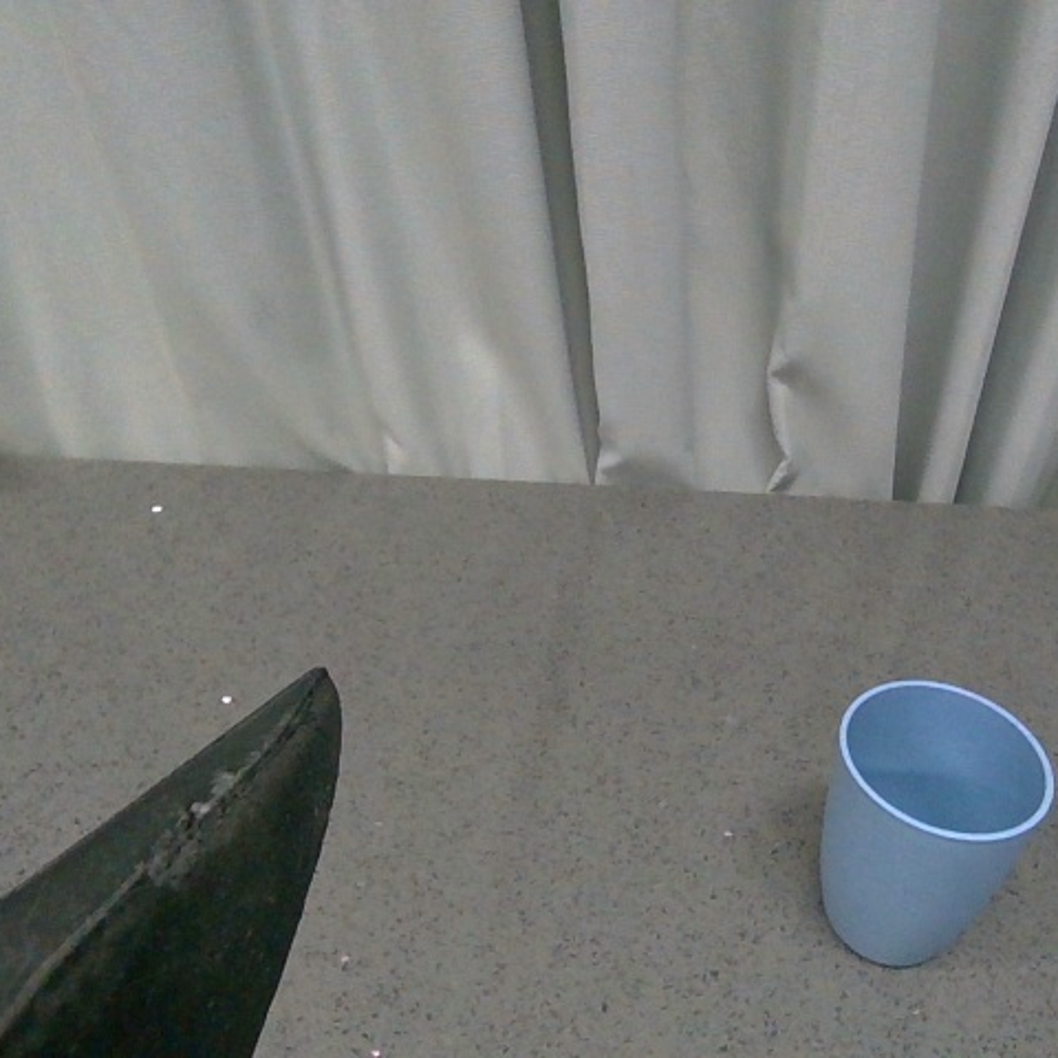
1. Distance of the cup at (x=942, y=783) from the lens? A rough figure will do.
37 centimeters.
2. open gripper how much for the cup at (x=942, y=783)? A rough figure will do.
7 centimeters.
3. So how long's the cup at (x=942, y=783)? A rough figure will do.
12 centimeters.
